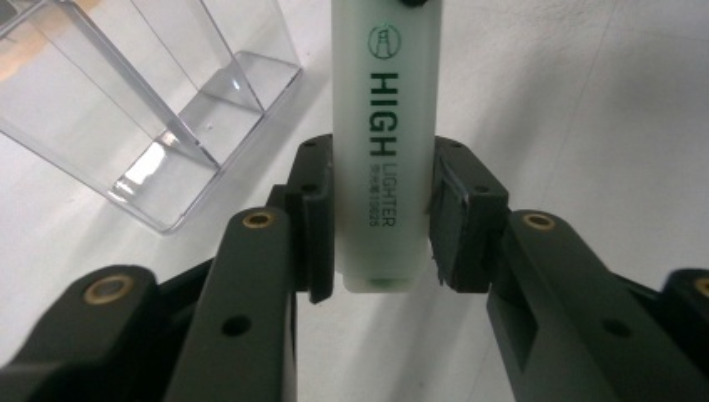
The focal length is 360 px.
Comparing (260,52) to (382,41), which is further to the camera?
(260,52)

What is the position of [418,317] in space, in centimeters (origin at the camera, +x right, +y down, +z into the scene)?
(2.5, 4.5, 13.8)

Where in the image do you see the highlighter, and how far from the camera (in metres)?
[382, 151], 0.088 metres

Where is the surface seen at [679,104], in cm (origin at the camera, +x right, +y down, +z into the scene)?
(14.6, -4.3, 16.1)

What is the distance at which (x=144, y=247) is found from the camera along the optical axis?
0.18 m

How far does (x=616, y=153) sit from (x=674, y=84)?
0.05 metres

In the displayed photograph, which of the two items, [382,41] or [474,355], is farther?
[474,355]

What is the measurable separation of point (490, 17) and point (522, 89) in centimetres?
6.1

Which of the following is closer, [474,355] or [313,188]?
[313,188]

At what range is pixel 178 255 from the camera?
17.3 centimetres

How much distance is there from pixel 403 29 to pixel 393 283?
6.2 cm

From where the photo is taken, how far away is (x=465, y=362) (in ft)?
0.42

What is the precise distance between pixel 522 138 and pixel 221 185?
0.15m

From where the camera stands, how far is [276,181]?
18.3cm

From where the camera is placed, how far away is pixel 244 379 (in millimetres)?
42

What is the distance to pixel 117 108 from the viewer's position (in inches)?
5.31

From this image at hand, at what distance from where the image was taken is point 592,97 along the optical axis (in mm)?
171

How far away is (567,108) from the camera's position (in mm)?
171
